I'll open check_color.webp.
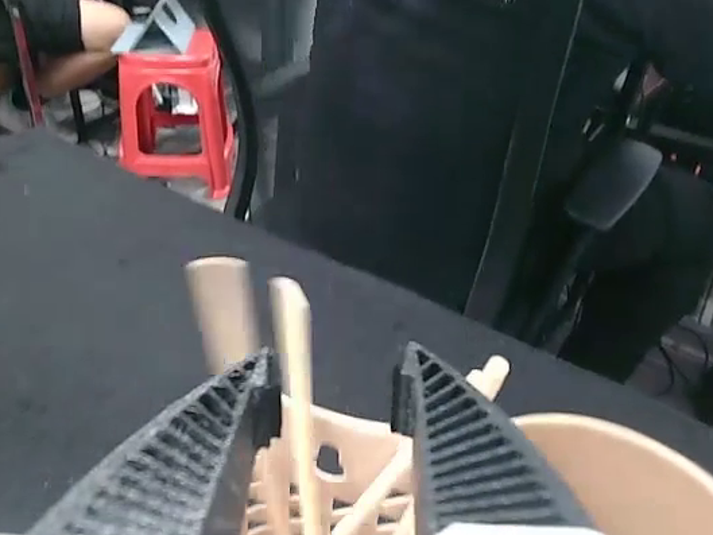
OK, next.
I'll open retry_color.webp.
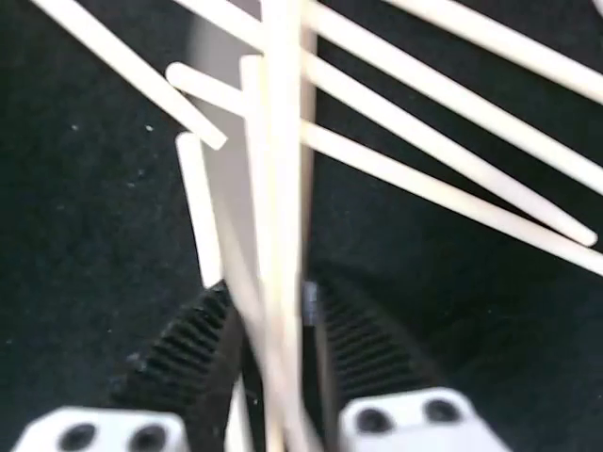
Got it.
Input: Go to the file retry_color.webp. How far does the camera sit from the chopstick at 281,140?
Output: The depth is 10.5 centimetres.
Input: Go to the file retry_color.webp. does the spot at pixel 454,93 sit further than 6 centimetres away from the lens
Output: yes
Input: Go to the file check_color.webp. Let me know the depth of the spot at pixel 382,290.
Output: Somewhere near 43.2 centimetres.
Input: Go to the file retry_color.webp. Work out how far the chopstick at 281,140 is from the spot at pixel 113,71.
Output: ~4.2 centimetres
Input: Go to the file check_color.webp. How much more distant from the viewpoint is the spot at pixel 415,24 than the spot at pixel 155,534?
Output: Just about 49.2 centimetres.
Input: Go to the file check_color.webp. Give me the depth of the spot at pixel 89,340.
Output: Approximately 38.0 centimetres.
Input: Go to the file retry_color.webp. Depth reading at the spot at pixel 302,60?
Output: About 10.1 centimetres.
